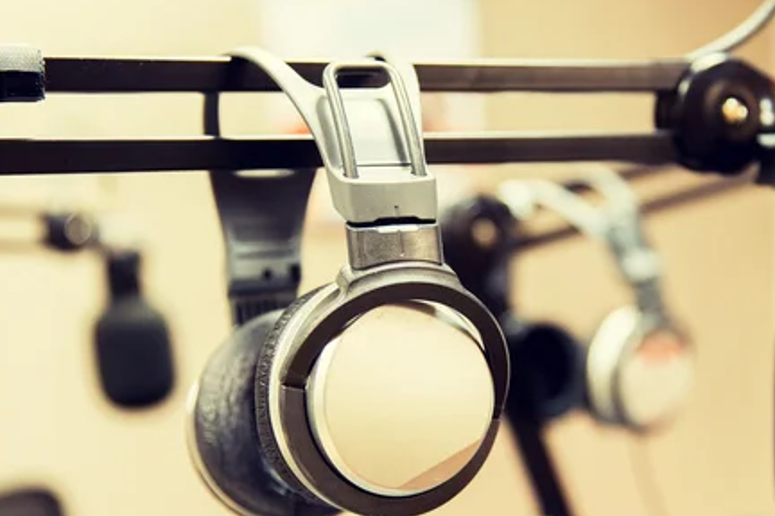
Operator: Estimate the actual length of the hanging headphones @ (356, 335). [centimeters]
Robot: 18.2 cm
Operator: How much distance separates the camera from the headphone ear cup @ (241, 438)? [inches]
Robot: 32.3 in
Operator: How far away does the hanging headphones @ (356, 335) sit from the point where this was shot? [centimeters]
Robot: 70.7 cm
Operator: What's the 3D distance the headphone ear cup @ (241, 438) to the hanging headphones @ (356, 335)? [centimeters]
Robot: 13.8 cm
